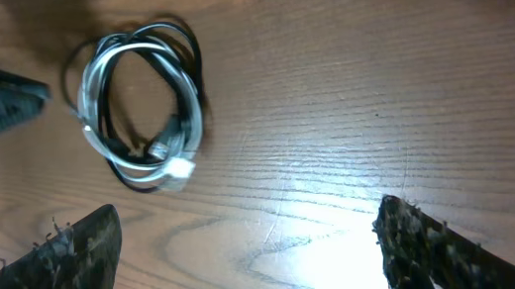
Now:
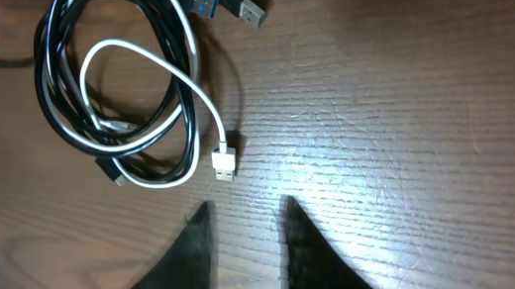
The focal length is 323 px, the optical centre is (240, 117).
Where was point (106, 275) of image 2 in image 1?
hidden
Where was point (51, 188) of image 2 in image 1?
[69, 165]
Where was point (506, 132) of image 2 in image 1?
[356, 84]
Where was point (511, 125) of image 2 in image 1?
[358, 79]
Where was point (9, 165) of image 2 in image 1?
[38, 151]
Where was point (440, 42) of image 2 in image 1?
[309, 29]
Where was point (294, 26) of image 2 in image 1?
[223, 27]
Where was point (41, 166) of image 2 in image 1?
[61, 148]
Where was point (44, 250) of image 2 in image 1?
[63, 219]
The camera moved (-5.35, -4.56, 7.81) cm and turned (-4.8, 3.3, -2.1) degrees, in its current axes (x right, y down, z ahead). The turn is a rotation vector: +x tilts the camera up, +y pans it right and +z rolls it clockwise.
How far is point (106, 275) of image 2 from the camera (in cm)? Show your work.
In image 1: hidden, so can't triangulate
Estimated depth ≈ 28.4 cm
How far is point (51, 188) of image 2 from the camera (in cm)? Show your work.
In image 1: (69, 165)
Lens distortion: small
With the camera's turn undone = (69, 165) rotated by (4.8, -3.3, 2.1) degrees = (45, 132)
Disparity in y = 132 - 188 = -56 px
Pixels from centre = 132 - 117 = 15 px
Depth = (focal length · move down - pixels from centre · move ahead) / disparity = (323 · (-4.56) - 15 · 7.81) / (-56) = (-1472.88 - 117.15) / (-56) = -1590.03 / (-56) = 28.4 cm
